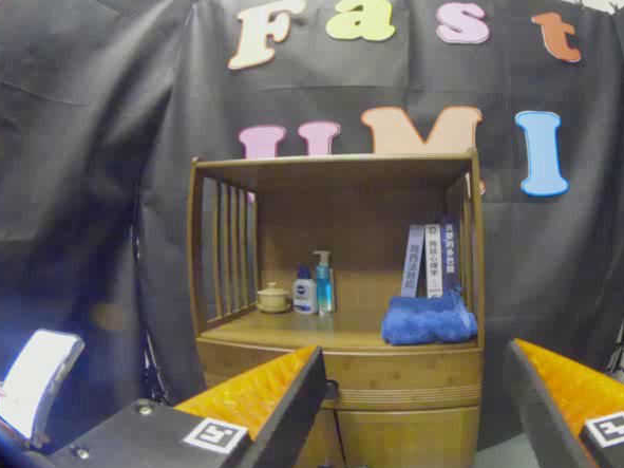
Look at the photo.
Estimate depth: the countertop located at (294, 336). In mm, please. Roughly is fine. Roughly 696 millimetres.
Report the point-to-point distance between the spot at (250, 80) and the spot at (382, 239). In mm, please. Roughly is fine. Roughly 719 millimetres.
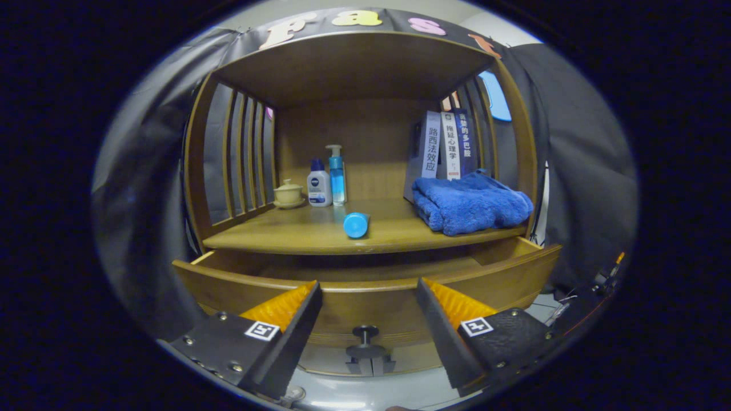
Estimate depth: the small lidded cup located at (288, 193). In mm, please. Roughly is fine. Roughly 461 millimetres.
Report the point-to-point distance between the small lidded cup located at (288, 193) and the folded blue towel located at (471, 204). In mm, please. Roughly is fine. Roughly 427 millimetres.
